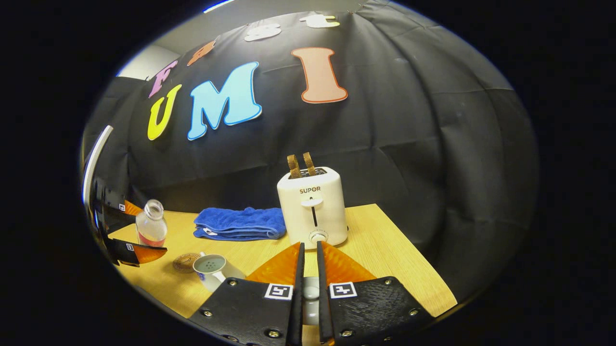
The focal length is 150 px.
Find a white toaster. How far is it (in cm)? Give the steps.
Pixel: (311, 197)
Endpoints: (282, 213), (343, 203)
Size in pixels = sqrt((343 - 282)^2 + (213 - 203)^2) = 62 px
Physical size: about 11.5 cm
Depth = focal length * physical size / size in pixels = 150 * 11.5 / 62 = 27.8 cm
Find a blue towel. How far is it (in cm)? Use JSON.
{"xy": [251, 224], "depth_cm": 37.2}
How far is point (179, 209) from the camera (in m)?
0.55
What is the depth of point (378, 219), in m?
0.37
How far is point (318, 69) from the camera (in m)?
0.42
